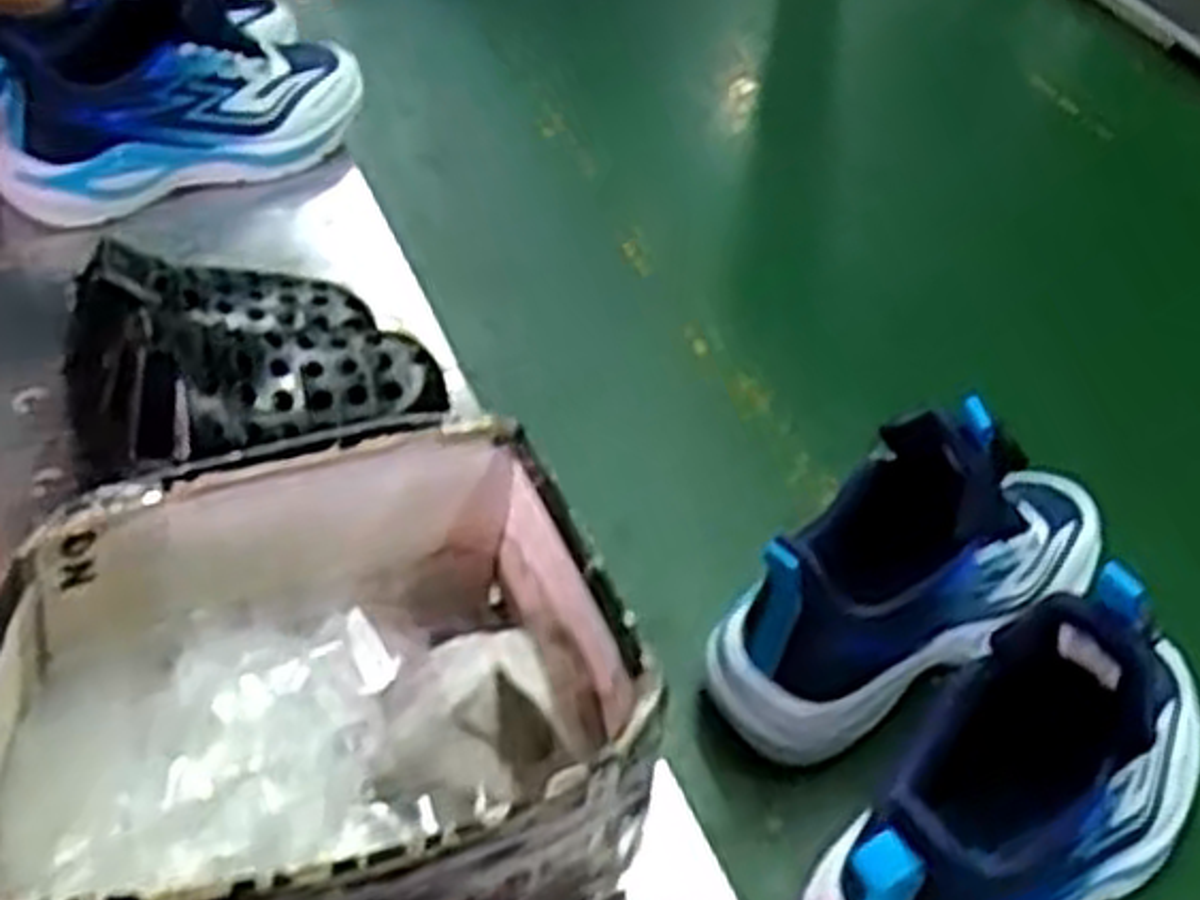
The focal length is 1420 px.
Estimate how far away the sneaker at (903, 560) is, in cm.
65.3
